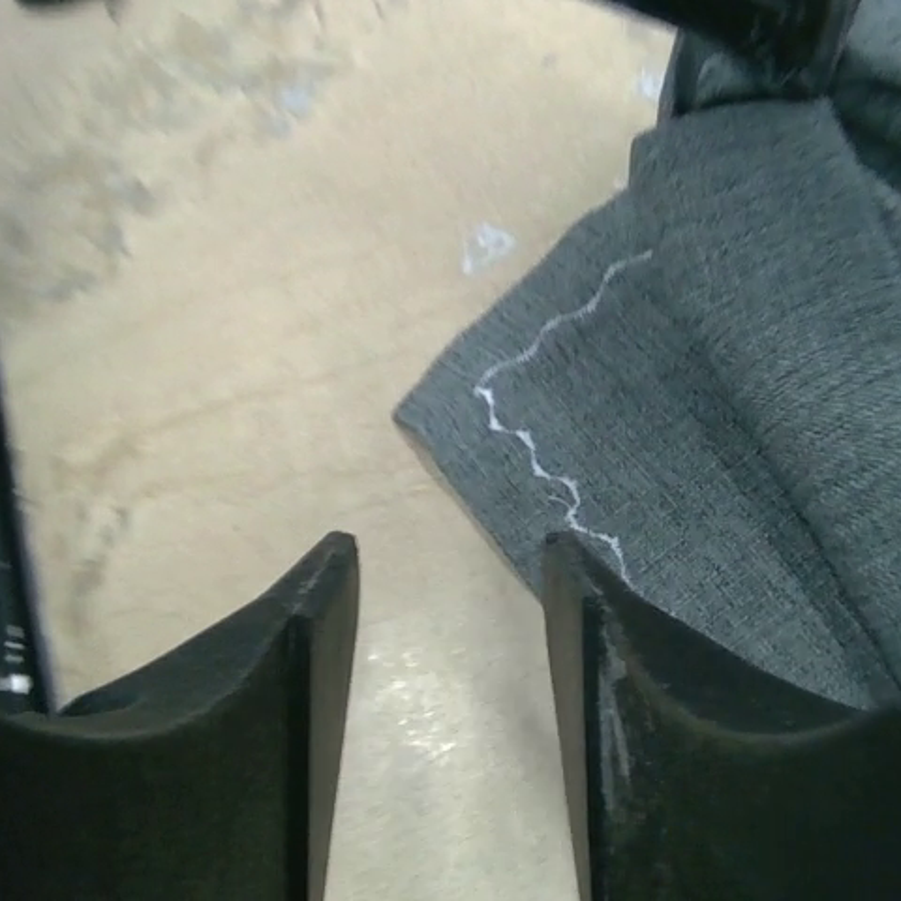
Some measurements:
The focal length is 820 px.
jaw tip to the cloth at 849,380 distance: 84 millimetres
